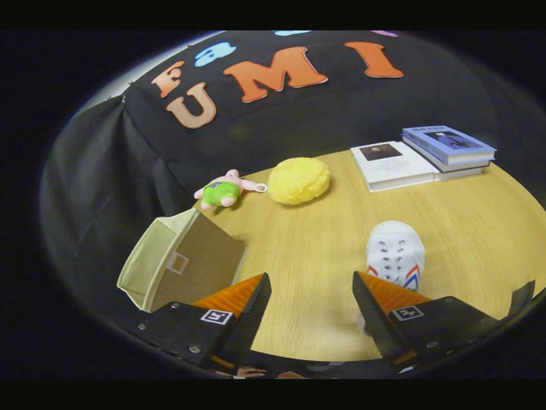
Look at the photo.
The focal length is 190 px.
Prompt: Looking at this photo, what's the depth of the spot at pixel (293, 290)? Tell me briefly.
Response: It's 277 mm away.

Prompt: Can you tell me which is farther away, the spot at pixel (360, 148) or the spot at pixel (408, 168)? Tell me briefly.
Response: The spot at pixel (360, 148) is deeper.

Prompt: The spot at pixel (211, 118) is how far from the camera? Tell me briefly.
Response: Roughly 698 mm.

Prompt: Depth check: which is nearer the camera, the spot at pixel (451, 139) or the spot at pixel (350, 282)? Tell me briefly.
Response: The spot at pixel (350, 282) is closer to the camera.

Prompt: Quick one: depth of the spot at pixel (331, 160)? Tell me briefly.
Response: I'd say 572 mm.

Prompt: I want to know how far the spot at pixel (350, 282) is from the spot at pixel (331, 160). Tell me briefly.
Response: Looks like 455 mm.

